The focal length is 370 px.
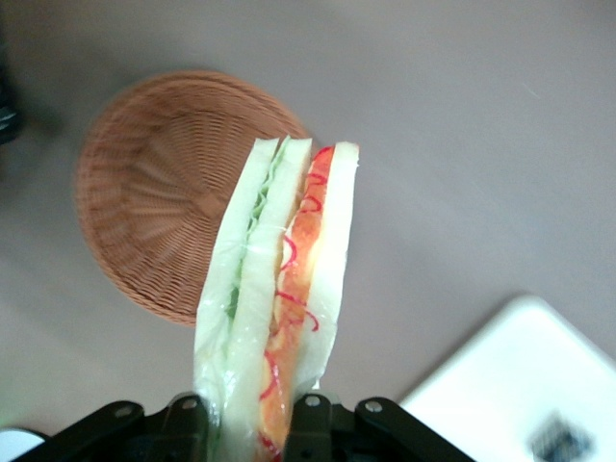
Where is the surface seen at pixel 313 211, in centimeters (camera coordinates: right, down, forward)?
(0.1, -0.9, 14.3)

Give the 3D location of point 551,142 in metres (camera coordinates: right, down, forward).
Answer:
(0.278, -0.107, 0.426)

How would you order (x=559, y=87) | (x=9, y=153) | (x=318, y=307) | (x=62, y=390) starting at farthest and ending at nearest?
(x=62, y=390) → (x=9, y=153) → (x=559, y=87) → (x=318, y=307)

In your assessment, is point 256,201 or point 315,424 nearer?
point 315,424

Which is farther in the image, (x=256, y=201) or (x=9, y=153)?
(x=9, y=153)

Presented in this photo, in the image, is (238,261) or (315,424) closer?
(315,424)

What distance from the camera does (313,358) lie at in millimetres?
121

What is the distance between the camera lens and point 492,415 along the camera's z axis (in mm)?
517

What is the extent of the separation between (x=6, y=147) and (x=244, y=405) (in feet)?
1.726

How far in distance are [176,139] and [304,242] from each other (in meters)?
0.360

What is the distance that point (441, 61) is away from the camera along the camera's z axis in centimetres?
41.3

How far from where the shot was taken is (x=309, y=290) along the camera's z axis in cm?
13.0

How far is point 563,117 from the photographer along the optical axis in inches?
16.51

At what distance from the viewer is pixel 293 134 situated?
414 millimetres

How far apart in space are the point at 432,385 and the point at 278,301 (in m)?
0.462

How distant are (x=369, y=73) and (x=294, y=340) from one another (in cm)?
37.6

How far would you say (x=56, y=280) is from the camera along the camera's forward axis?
0.505m

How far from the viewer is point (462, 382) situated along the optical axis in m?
0.507

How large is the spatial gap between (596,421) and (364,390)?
1.047ft

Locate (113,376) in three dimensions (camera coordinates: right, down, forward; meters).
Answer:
(-0.287, 0.205, 0.539)

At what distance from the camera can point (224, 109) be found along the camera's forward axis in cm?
41.9

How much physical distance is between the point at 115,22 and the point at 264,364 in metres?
0.465

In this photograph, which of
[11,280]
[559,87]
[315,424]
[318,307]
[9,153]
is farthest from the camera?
[11,280]
